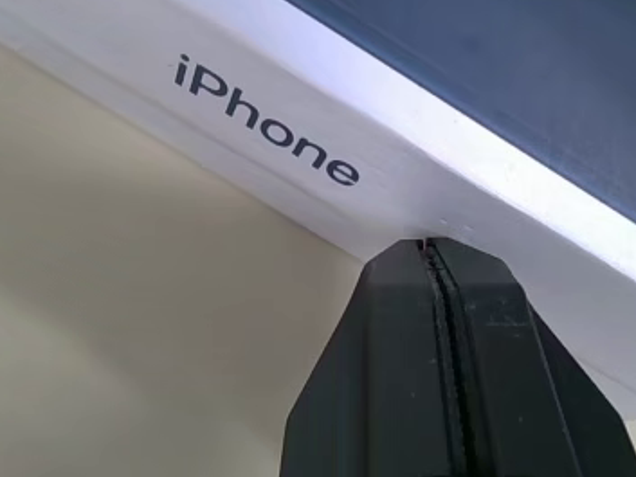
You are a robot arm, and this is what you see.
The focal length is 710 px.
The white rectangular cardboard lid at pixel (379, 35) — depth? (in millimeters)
About 88 millimeters
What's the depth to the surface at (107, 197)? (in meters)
About 0.116 meters
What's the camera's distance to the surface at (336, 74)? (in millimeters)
About 84 millimeters
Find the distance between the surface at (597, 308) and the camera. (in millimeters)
About 94 millimeters
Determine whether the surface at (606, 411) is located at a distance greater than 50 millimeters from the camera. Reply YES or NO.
YES
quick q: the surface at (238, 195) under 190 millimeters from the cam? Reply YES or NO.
YES
